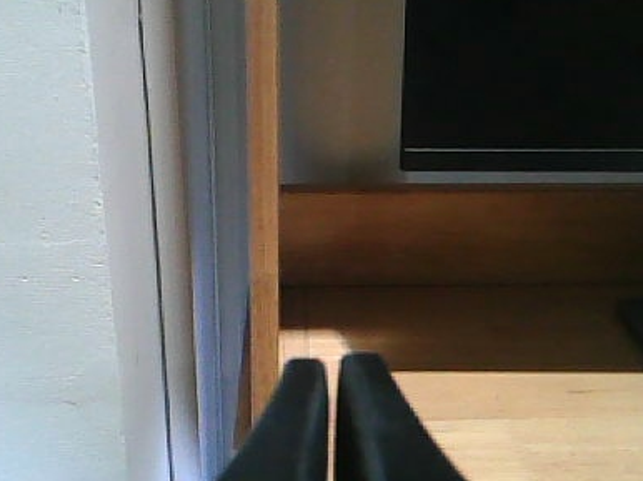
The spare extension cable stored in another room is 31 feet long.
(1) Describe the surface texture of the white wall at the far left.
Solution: rough, painted, with small bumps
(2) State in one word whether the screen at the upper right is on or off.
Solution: Off
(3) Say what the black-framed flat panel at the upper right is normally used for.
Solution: displaying images or video
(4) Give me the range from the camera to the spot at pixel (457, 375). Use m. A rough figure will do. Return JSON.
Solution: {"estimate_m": 0.52}
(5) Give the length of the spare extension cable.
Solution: The spare extension cable is 31 feet long.
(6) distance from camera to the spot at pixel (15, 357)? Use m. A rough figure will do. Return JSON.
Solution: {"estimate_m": 0.41}
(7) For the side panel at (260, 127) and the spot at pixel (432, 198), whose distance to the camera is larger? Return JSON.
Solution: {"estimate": "spot at pixel (432, 198)"}
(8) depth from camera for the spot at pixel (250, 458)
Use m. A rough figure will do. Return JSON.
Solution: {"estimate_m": 0.09}
